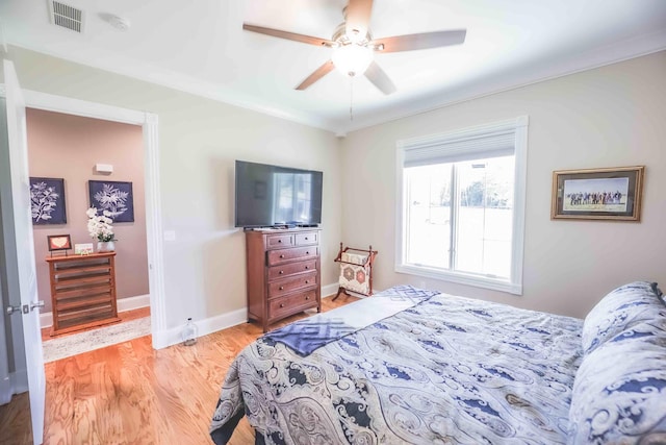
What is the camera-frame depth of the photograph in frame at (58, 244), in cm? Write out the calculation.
Opposite edges: (47, 243), (71, 243)
Physical size across the view ≈ 28.9 cm
Size in the image = 71 - 47 = 24 px
Focal length ≈ 270 px
Depth = focal length * physical size / size in the image = 270 * 28.9 / 24 = 325.1 cm
